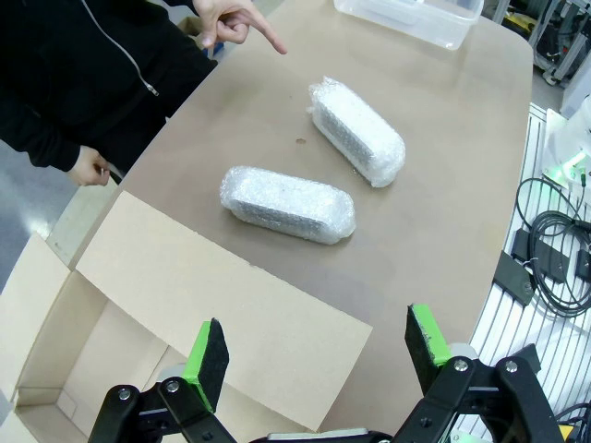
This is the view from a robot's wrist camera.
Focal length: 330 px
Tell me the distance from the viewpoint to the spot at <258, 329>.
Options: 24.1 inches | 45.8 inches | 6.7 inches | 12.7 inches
12.7 inches
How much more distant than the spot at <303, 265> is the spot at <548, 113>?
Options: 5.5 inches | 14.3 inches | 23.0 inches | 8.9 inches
8.9 inches
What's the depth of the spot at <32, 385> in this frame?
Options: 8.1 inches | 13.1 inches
13.1 inches
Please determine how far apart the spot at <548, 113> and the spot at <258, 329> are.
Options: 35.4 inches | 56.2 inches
35.4 inches
